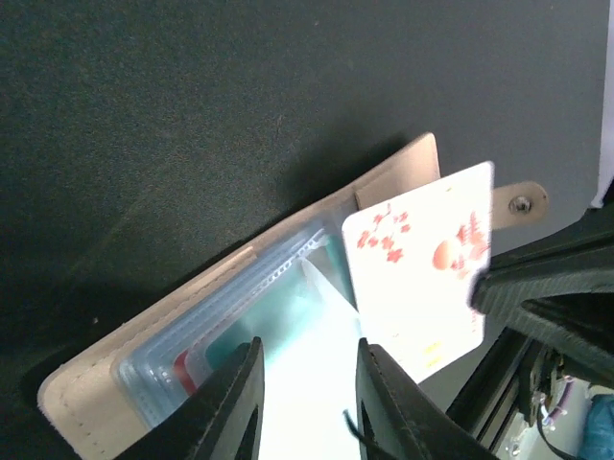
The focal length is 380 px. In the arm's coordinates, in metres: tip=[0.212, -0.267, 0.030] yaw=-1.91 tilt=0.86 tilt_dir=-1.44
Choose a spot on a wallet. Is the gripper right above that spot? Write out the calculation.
Wallet: at (282, 289)
Going straight down, the gripper lands at: (274, 347)
Offset right in the picture ≈ 0.004 m
Offset up in the picture ≈ 0.016 m
Picture right, in the arm's axes = (cos(yaw), sin(yaw)) = (cos(-1.91), sin(-1.91)) = (-0.333, -0.943)
Picture up, in the arm's axes = (-sin(yaw), cos(yaw)) = (0.943, -0.333)
Move = offset right × picture right + offset up × picture up = 0.004 × (-0.333, -0.943) + 0.016 × (0.943, -0.333) = (0.014, -0.009) m
New position = tip + move = (0.212, -0.267) + (0.014, -0.009) = (0.226, -0.276) m
Length of the move = √(0.014² + (-0.009)²) = 0.017 m
Lined up (within 0.02 m)? 0.017 < 0.02, so yes
